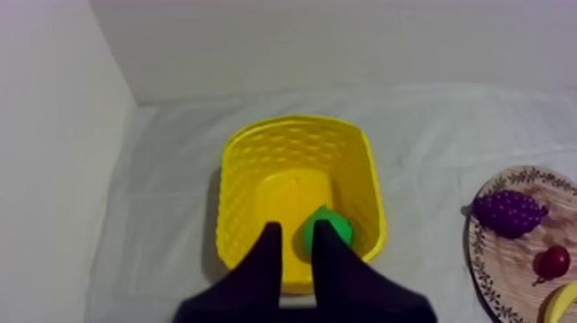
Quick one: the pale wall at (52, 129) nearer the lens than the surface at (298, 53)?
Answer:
yep
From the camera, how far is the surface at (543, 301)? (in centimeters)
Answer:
35.9 cm, roughly.
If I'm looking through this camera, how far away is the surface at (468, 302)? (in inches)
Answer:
Estimated at 15.2 in.
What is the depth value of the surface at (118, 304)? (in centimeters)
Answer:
42.7 cm, roughly.
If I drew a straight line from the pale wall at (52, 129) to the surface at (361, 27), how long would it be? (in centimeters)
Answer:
55.2 cm or so.
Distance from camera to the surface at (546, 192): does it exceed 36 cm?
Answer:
yep
